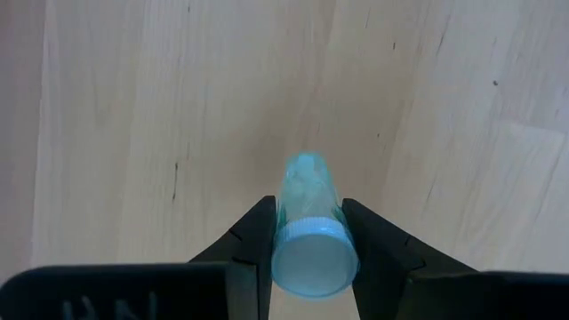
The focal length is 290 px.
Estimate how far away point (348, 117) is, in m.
0.15
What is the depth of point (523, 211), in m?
0.17
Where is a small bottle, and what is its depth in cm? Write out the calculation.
Pixel: (315, 261)
Edge pixels: (276, 226), (347, 226)
Span in pixels = 347 − 276 = 71 px
Real span ≈ 2.0 cm
Depth = focal length × real span ÷ span in pixels = 290 × 2.0 ÷ 71 = 8.2 cm
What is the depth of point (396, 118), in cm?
15.3
